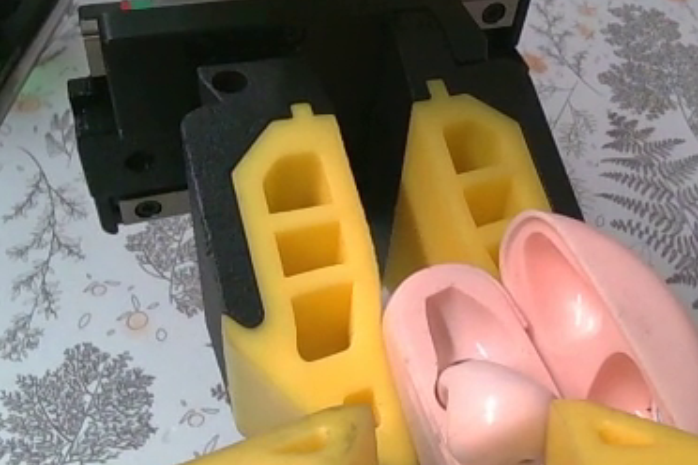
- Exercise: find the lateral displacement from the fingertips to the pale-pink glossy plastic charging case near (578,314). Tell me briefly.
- Around 0.018 metres right.
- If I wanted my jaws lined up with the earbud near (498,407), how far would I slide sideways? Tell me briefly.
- Just about 0.005 metres right.
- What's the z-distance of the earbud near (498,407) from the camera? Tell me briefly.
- I'd estimate 0.094 metres.
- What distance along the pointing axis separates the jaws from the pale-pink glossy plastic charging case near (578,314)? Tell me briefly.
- The pale-pink glossy plastic charging case near (578,314) is 0.020 metres ahead.
